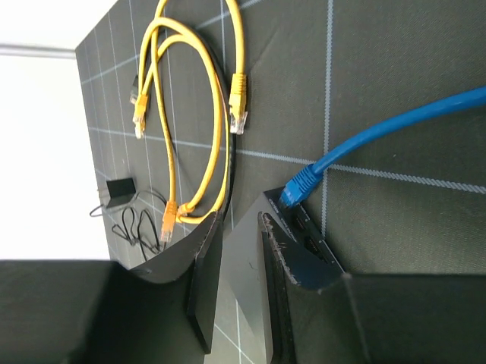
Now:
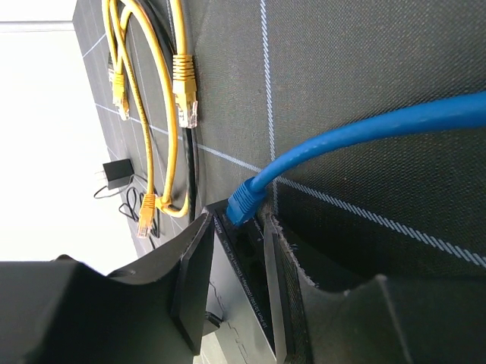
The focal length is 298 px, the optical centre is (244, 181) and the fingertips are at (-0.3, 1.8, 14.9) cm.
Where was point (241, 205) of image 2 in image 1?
[301, 186]
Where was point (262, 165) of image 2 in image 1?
[313, 158]
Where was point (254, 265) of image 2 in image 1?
[305, 238]
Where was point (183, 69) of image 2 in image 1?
[240, 85]
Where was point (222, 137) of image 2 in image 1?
[270, 140]
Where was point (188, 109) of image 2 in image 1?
[239, 118]
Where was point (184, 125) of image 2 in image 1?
[233, 131]
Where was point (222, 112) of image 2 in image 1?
[274, 119]
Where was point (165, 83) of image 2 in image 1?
[217, 98]
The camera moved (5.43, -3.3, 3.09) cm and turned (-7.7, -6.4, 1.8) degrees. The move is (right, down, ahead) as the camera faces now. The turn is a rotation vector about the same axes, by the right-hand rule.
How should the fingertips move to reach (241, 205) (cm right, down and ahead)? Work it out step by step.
Match in image 1: (301, 186)
Lens distortion: small
Corrected for the turn = (301, 186) rotated by (7.7, 6.4, -1.8) degrees = (337, 143)
Disparity in x = 337 - 241 = 96 px
Pixels from centre = 337 - 244 = 93 px
Depth = (focal length × move right - pixels from centre × move ahead) / disparity = (298 × 5.43 - 93 × 3.09) / 96 = (1618.14 - 287.37) / 96 = 1330.77 / 96 = 13.9 cm
Right of the camera = (x - centre x) × depth / focal length = (241 - 244) × 13.9 / 298 = -0.1 cm
Down from the camera = (y - centre y) × depth / focal length = (205 - 181) × 13.9 / 298 = 1.1 cm
From the fingertips = (right, down, depth) - fingertips = (-0.1, 1.1, 13.9) - (-0.3, 1.8, 14.9) = (0.2, -0.7, -1.0) cm
Would closing now pinch that exact spot? maybe
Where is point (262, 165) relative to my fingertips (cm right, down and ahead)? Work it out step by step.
Match in image 1: (313, 158)
Lens distortion: small
Corrected for the turn = (313, 158) rotated by (7.7, 6.4, -1.8) degrees = (350, 113)
Disparity in x = 350 - 262 = 88 px
Pixels from centre = 350 - 244 = 106 px
Depth = (focal length × move right - pixels from centre × move ahead) / disparity = (298 × 5.43 - 106 × 3.09) / 88 = (1618.14 - 327.54) / 88 = 1290.6 / 88 = 14.7 cm
Right of the camera = (x - centre x) × depth / focal length = (262 - 244) × 14.7 / 298 = 0.9 cm
Down from the camera = (y - centre y) × depth / focal length = (165 - 181) × 14.7 / 298 = -0.8 cm
From the fingertips = (right, down, depth) - fingertips = (0.9, -0.8, 14.7) - (-0.3, 1.8, 14.9) = (1.2, -2.6, -0.2) cm
Would closing now pinch that exact spot? no
